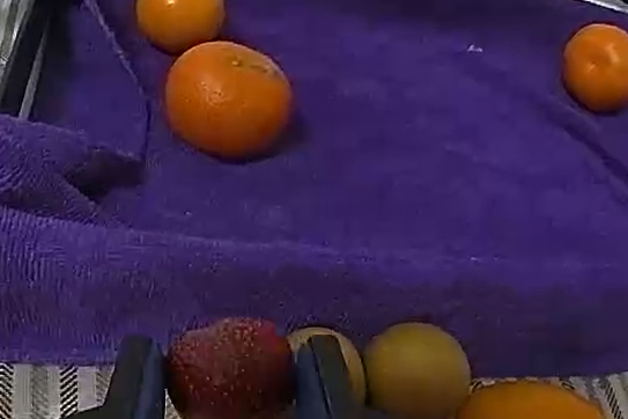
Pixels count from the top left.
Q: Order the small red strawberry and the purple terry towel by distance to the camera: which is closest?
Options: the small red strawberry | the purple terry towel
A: the small red strawberry
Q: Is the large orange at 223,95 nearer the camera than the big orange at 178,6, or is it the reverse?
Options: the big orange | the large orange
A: the large orange
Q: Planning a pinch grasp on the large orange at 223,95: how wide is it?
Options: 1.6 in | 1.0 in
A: 1.6 in
